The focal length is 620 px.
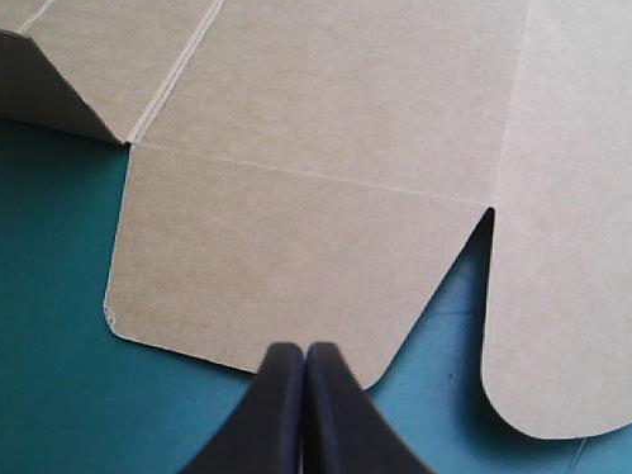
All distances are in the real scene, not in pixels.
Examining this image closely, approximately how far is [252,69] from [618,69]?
0.199m

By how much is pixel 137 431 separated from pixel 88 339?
0.149ft

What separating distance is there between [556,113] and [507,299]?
11.6 cm

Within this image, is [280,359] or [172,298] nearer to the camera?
[280,359]

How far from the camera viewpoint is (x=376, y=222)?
0.949 feet

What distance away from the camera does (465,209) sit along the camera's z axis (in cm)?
29.4

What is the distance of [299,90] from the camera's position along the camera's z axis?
0.332m

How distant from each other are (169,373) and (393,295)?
9.8 centimetres

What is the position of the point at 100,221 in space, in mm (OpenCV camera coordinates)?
(-100, -7, 288)

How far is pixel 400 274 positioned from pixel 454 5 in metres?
0.190

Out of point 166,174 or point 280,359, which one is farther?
point 166,174

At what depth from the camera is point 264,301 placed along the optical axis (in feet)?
0.875

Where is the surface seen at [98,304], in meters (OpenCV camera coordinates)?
(-0.093, 0.029, 0.266)

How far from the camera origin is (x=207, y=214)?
0.948 feet

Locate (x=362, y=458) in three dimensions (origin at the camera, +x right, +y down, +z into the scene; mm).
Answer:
(6, 28, 80)

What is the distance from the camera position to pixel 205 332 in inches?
10.16

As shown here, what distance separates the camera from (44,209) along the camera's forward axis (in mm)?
290

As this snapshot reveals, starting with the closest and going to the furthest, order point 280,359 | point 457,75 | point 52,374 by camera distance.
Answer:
point 280,359
point 52,374
point 457,75

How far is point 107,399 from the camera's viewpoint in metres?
0.245

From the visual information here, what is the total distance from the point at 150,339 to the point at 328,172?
114 mm

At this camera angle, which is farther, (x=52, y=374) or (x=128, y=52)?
(x=128, y=52)

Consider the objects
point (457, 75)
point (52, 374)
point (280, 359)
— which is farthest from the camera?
point (457, 75)

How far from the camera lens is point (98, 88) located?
328 mm
